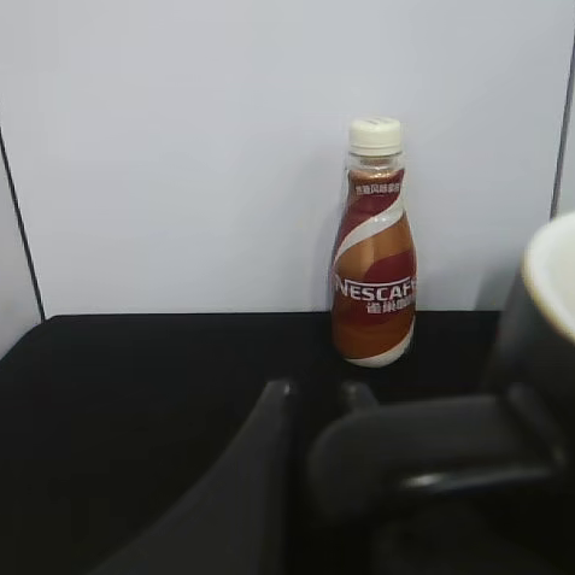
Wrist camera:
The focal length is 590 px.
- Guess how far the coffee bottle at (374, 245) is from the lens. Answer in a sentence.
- The coffee bottle at (374, 245) appears at a camera distance of 36.9 centimetres.
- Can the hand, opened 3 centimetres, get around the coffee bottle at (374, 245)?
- No.
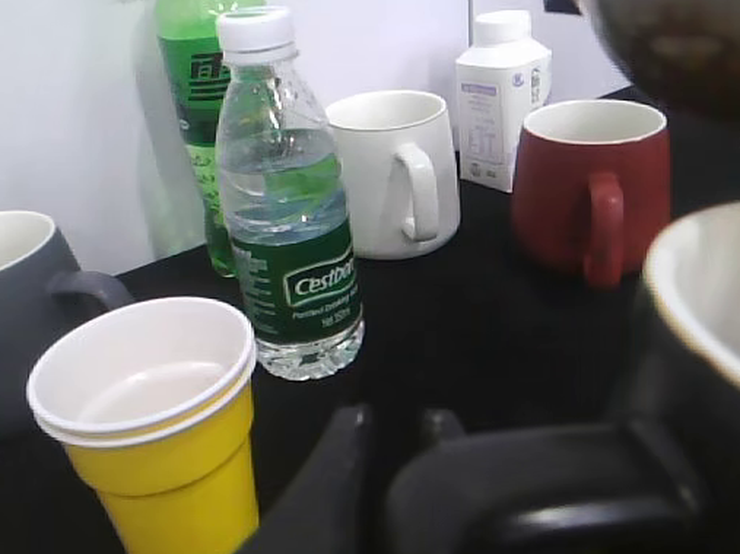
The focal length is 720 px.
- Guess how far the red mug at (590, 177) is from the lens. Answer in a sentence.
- The red mug at (590, 177) appears at a camera distance of 37.6 centimetres.
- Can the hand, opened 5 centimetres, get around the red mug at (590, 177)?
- No.
